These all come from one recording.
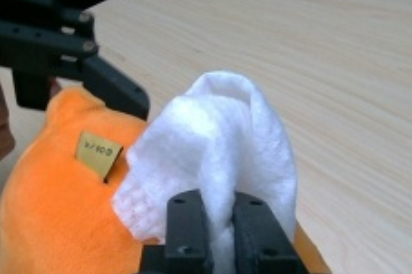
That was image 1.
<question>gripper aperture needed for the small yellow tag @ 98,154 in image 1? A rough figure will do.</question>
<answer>1 cm</answer>
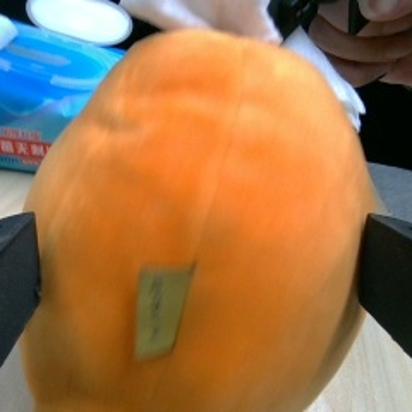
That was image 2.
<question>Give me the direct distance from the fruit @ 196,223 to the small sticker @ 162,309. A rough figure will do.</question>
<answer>2 cm</answer>
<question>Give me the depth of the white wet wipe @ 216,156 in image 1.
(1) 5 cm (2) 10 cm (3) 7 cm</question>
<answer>(2) 10 cm</answer>
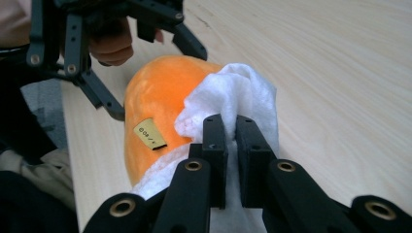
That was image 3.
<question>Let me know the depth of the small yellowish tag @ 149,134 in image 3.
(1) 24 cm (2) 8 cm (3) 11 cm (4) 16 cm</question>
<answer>(3) 11 cm</answer>
